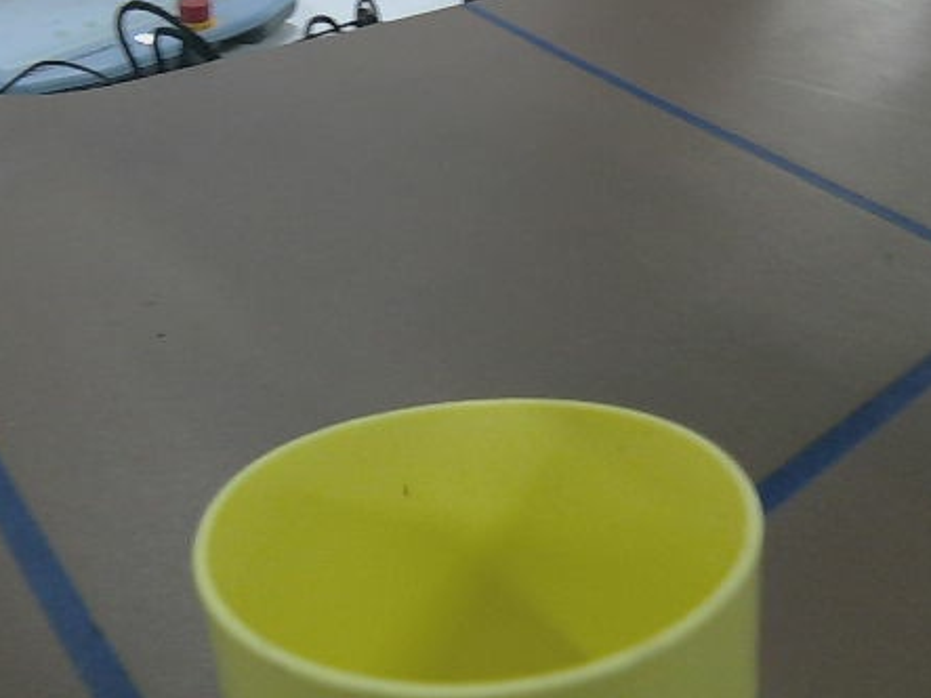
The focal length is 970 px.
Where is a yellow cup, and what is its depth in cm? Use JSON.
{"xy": [536, 564], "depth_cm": 16.1}
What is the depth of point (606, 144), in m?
0.520
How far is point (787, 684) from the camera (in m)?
0.264
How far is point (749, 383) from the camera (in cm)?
36.7
